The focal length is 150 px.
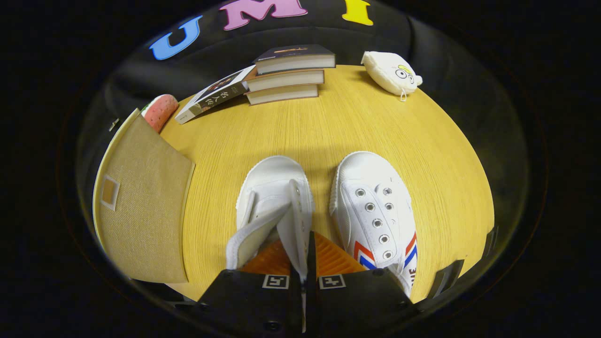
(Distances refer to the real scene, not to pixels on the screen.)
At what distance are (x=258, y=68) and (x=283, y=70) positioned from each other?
0.180ft

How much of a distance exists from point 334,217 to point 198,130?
1.251 ft

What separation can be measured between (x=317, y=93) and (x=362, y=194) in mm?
282

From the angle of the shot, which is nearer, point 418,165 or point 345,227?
point 345,227

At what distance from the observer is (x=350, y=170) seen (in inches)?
6.33

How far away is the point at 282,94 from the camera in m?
0.299

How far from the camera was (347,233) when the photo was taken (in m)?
0.130

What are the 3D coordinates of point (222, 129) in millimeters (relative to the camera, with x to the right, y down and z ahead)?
(-180, -115, 289)

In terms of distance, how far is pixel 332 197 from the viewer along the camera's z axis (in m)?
0.168

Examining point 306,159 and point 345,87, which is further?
point 345,87

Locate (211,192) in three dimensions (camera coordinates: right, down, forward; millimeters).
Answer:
(-153, 32, 216)

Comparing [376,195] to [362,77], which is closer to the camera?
[376,195]

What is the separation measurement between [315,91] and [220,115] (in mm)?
244

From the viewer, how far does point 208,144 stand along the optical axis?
27.3cm

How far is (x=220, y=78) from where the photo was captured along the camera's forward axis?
49.8cm

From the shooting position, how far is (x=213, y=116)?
328 millimetres

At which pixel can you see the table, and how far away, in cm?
(328, 126), 25.3 cm

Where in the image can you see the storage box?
(141, 202)

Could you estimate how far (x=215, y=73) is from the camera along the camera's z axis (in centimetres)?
46.3
